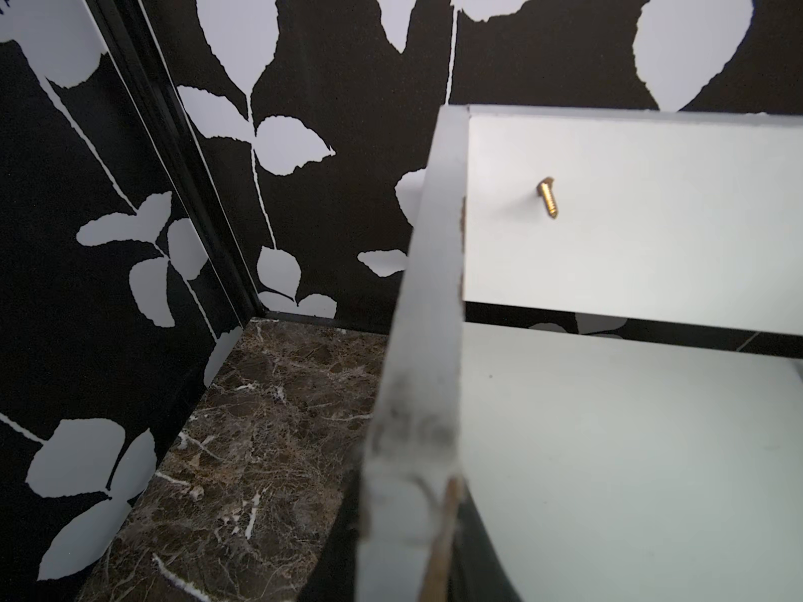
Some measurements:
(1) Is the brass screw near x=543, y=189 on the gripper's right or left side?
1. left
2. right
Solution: 2.
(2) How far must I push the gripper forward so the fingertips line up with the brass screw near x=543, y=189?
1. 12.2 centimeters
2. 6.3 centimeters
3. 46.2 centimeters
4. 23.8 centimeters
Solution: 2.
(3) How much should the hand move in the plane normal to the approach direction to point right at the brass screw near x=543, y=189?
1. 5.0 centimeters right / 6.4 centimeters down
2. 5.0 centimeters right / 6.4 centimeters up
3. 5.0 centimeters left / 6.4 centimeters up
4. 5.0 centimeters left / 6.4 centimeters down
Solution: 2.
